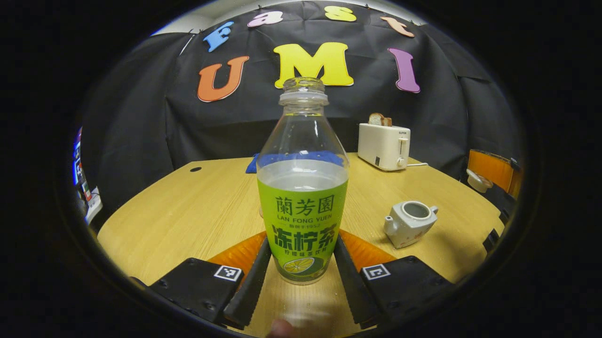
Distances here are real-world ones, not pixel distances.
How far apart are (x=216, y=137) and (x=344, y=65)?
2.188 ft

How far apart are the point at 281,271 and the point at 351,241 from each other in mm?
73

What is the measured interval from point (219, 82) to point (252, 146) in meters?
0.40

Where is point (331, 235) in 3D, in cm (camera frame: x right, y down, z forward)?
(2.2, 5.1, 9.3)

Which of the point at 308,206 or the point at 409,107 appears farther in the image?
the point at 409,107

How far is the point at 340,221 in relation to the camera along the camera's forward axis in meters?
0.10

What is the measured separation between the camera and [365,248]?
0.313 ft

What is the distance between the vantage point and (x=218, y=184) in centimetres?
36.5

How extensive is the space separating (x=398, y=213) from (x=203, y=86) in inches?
34.09

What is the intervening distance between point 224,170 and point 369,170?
48.2 cm

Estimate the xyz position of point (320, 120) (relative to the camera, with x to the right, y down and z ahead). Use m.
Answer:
(0.012, -0.035, 0.085)

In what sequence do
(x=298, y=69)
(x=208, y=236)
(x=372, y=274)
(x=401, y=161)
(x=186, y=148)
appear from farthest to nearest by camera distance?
(x=186, y=148)
(x=298, y=69)
(x=401, y=161)
(x=208, y=236)
(x=372, y=274)

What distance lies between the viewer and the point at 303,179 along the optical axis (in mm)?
76

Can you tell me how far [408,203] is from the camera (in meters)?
0.16

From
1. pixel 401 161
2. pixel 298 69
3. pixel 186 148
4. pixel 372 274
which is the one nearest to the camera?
pixel 372 274

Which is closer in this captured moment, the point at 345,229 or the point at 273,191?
the point at 273,191

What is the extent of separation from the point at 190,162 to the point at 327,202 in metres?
0.76

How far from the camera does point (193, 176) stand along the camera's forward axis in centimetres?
41.7

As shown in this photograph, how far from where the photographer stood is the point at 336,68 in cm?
46.3

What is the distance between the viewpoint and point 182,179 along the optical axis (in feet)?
1.30

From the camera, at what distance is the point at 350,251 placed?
94 mm

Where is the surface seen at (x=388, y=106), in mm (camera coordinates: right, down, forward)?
(381, -317, 504)

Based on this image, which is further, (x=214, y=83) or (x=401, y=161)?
(x=214, y=83)
